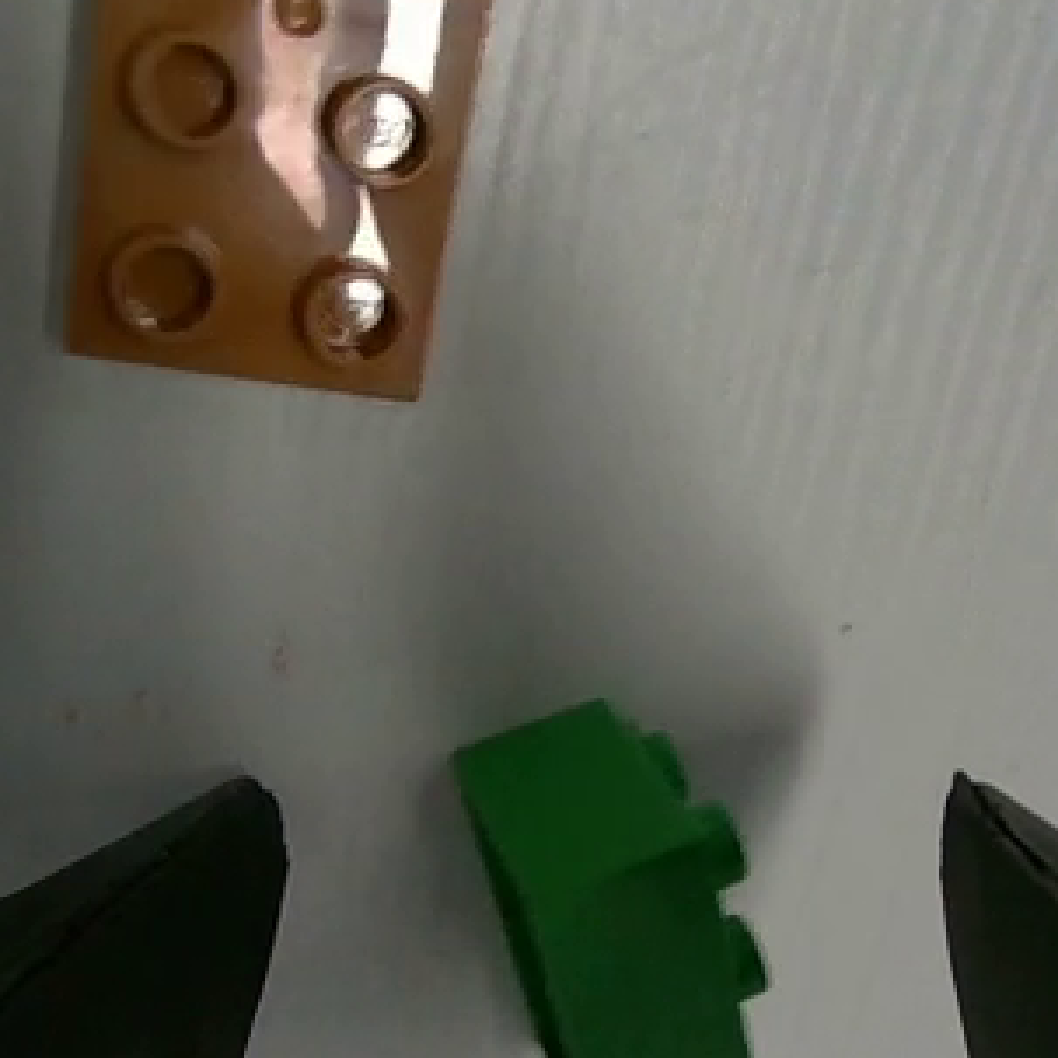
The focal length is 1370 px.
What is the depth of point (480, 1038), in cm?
17.8
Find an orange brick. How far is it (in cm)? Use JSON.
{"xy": [291, 89], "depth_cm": 11.5}
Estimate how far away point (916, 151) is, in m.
0.148
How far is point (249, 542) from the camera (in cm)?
13.9
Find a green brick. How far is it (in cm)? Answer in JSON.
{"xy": [623, 996], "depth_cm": 13.8}
